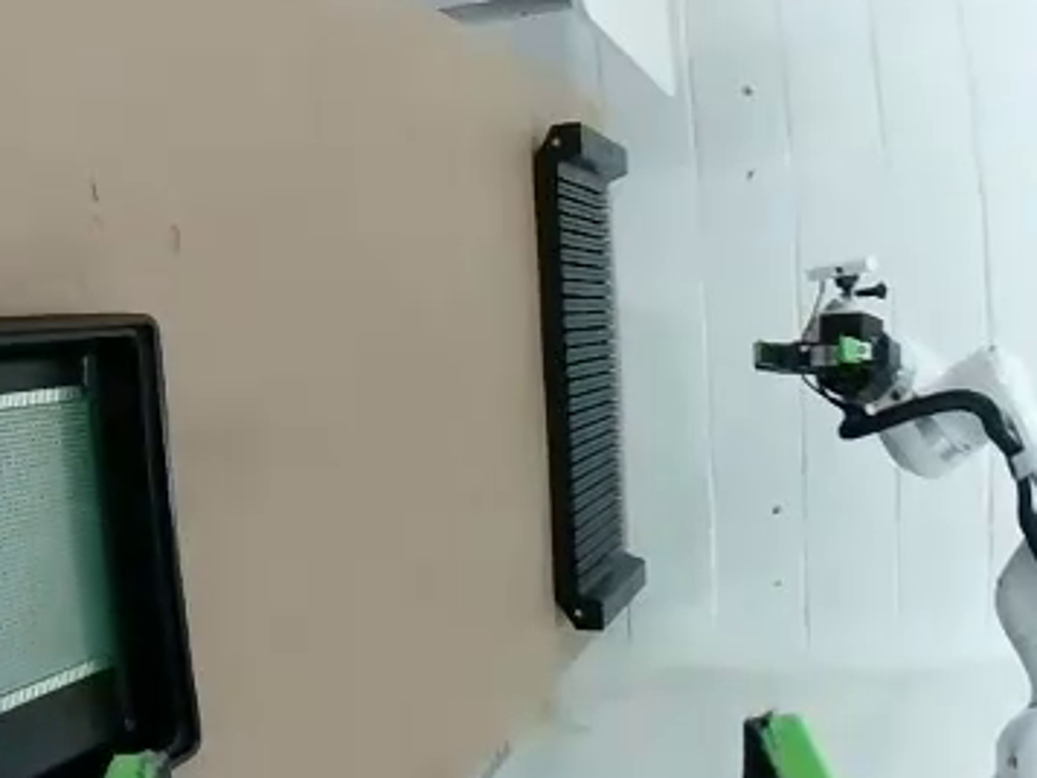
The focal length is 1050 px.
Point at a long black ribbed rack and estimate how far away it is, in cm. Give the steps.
Pixel: (599, 579)
Endpoints: (578, 125), (600, 627)
Size in pixels = √((600 − 578)² + (627 − 125)²) = 502 px
True size ≈ 47.2 cm
Distance from the camera = focal length × true size ÷ size in pixels = 1050 × 47.2 ÷ 502 = 98.7 cm
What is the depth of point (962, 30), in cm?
185.3
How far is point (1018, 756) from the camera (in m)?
0.834
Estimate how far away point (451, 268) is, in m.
0.766
